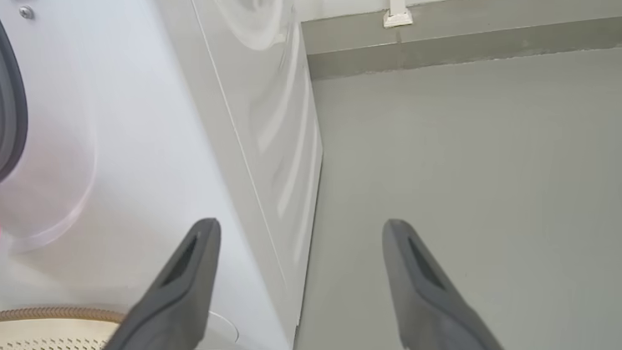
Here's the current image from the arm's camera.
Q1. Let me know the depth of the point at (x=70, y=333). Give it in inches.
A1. 17.9

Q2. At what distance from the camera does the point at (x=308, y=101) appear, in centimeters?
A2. 63.2

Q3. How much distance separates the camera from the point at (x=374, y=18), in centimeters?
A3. 103.4

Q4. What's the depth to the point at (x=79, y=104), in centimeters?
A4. 28.6

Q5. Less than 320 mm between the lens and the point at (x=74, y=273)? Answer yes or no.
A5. no

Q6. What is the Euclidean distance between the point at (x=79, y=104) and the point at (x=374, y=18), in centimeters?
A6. 88.6

